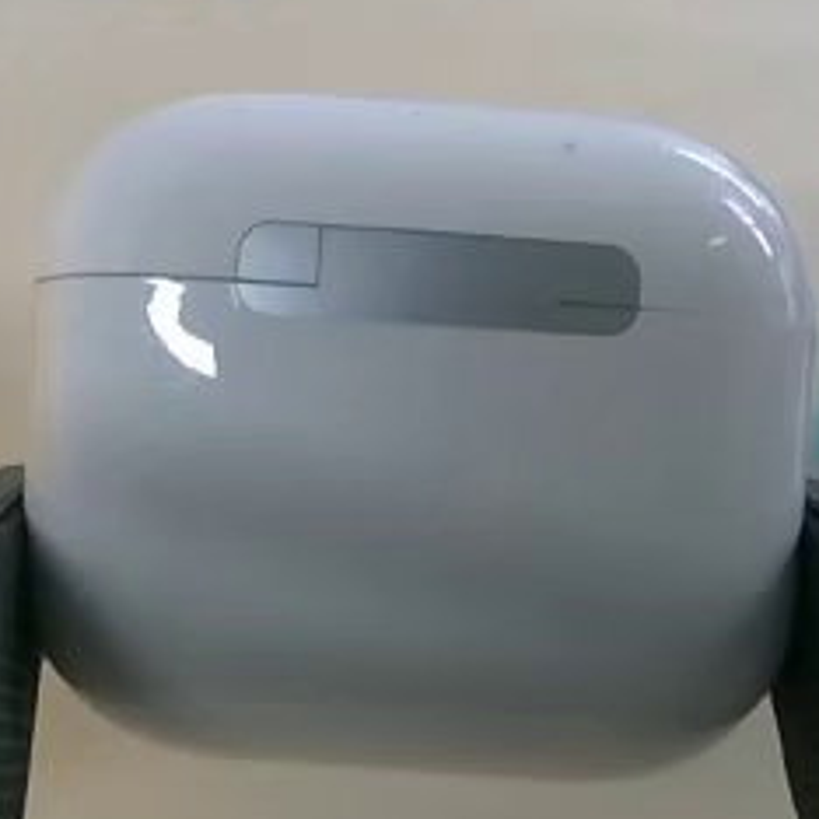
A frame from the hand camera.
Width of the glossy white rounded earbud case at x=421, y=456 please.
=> around 49 millimeters
